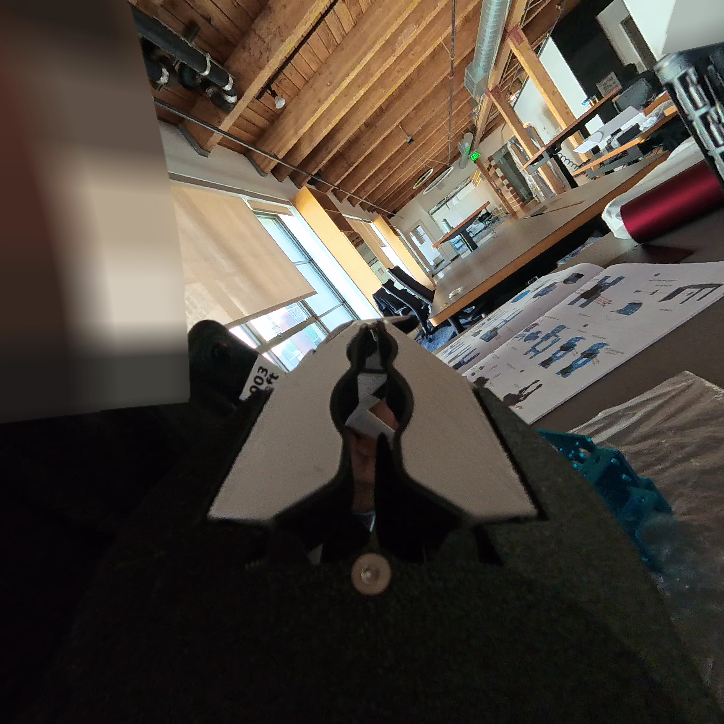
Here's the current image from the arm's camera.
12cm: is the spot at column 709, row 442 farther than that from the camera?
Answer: yes
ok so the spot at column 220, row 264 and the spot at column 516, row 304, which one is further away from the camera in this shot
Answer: the spot at column 220, row 264
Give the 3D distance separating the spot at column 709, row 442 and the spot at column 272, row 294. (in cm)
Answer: 336cm
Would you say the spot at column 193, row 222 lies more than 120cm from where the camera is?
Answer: yes
